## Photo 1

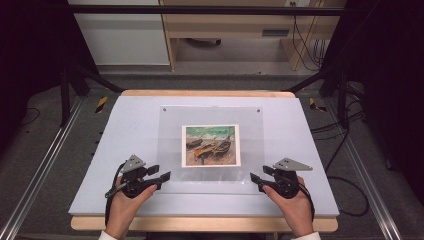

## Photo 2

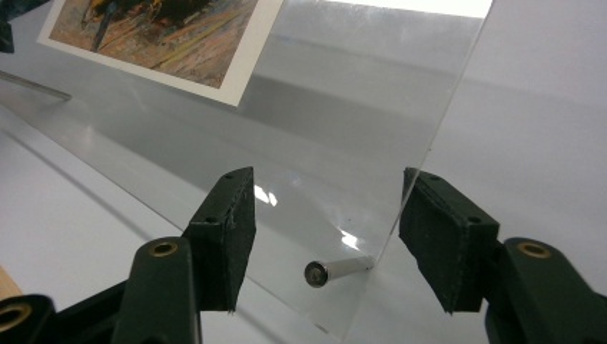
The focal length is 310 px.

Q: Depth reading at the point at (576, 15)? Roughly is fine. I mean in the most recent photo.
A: The depth is 24cm.
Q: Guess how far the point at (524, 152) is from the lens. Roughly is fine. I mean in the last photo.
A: It's 18cm away.
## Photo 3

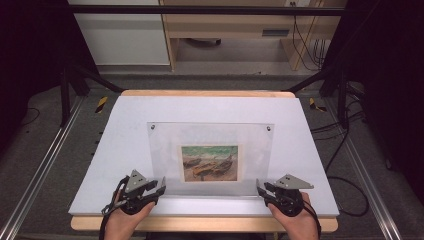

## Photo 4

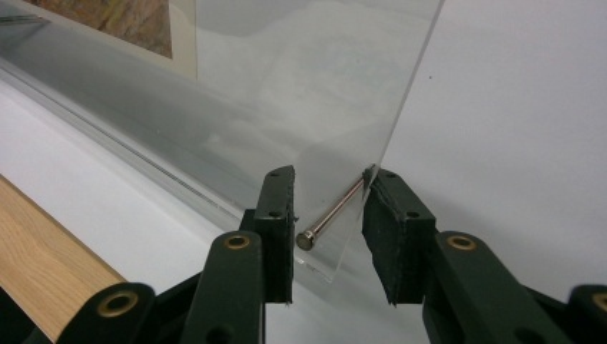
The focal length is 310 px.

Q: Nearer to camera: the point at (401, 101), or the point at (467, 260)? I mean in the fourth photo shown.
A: Should be the point at (467, 260).
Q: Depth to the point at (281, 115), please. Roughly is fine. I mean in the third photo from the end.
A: Its depth is about 23cm.
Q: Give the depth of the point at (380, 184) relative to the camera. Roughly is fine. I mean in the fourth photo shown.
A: The depth is 10cm.
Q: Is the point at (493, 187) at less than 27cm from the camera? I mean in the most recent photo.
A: yep
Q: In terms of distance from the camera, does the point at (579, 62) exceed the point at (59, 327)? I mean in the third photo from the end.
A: yep
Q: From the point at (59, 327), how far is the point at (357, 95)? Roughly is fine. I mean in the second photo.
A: I get 21cm.
